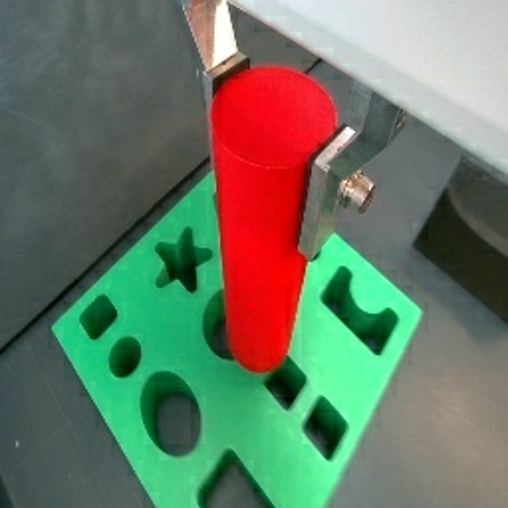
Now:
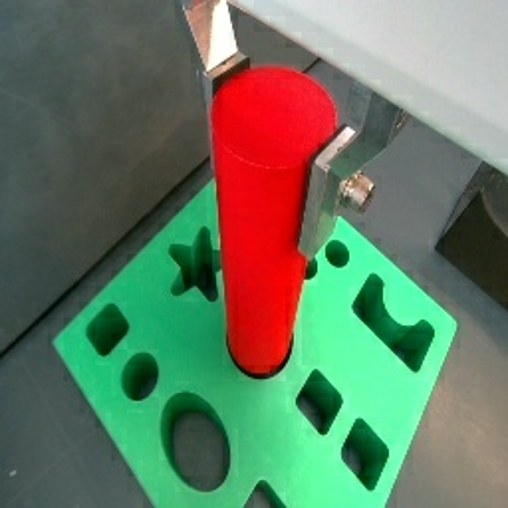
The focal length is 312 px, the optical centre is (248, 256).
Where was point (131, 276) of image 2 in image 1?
[121, 271]
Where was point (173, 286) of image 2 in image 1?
[157, 279]
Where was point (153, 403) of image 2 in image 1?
[136, 380]
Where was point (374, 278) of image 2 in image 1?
[343, 270]
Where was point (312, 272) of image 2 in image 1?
hidden
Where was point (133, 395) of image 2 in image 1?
[119, 374]
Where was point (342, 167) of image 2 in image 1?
moved
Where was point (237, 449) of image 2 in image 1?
[208, 421]
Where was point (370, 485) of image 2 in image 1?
[331, 457]
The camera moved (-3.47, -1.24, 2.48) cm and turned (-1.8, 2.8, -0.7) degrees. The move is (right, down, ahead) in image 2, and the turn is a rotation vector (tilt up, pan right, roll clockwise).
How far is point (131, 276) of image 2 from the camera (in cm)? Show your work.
Same point in image 1: (121, 271)
Lens distortion: small
Corrected for the turn = (121, 271) rotated by (1.8, -2.8, 0.7) degrees = (103, 260)
Parallax in x = 103 - 131 = -28 px
Pixels from centre = 103 - 248 = -145 px
Depth = (focal length * move right - pixels from centre * move ahead) / parallax = (312 * (-3.47) - (-145) * 2.48) / (-28) = (-1082.64 - (-359.6)) / (-28) = -723.04 / (-28) = 25.8 cm
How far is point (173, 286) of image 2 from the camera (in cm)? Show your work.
Same point in image 1: (157, 279)
Lens distortion: small, but non-square pixels can throw off triangulation
Depth by eye: about 25.6 cm
